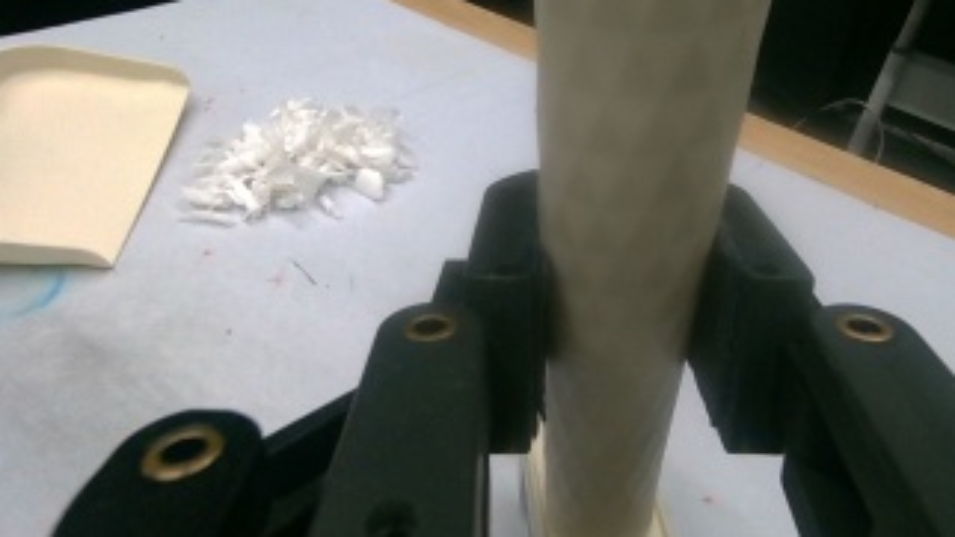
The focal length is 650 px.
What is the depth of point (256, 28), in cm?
55.7
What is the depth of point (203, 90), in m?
0.460
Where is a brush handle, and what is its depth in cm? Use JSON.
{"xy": [645, 149], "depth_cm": 7.1}
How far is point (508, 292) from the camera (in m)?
0.077
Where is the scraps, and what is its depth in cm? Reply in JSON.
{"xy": [295, 158], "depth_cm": 39.8}
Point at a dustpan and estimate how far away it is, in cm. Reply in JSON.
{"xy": [43, 155], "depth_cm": 37.5}
